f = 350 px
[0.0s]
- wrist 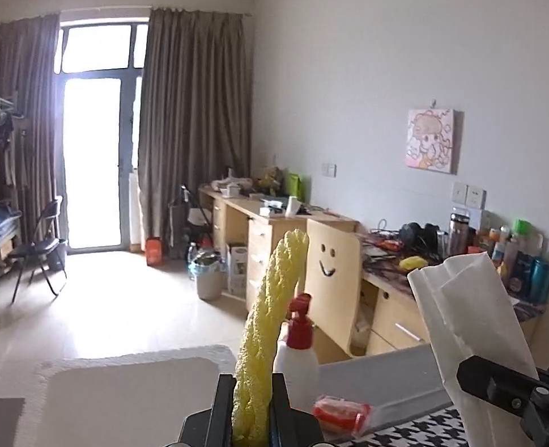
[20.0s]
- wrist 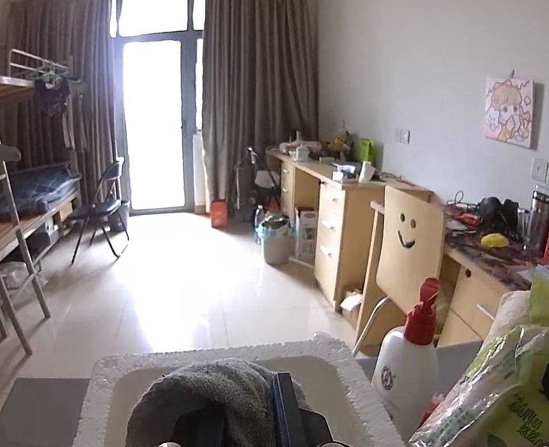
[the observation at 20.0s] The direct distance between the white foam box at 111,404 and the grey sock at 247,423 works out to 0.12 m.
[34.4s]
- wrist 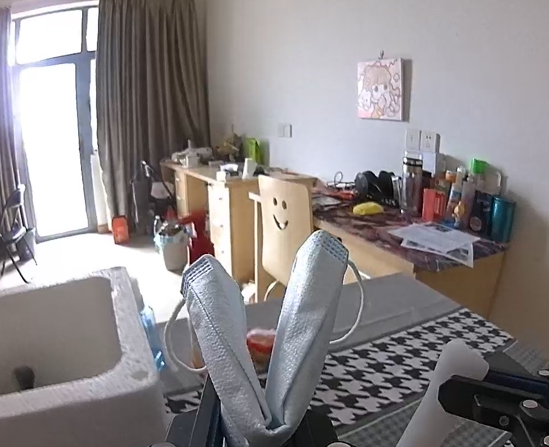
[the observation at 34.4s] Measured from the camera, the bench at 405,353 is 0.44 m away.
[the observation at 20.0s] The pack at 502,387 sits 0.09 m from the camera.
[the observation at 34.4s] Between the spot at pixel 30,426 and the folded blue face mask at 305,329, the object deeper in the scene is the spot at pixel 30,426.
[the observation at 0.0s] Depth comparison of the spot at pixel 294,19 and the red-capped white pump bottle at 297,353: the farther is the spot at pixel 294,19.
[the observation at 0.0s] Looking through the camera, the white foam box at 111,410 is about 0.24 m away.
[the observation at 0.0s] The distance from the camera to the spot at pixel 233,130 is 3.75 m.
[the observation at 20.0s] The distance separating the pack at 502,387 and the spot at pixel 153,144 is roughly 3.84 m.
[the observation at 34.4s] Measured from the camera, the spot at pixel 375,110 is 1.59 m away.
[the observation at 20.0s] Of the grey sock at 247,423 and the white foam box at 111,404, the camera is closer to the grey sock.
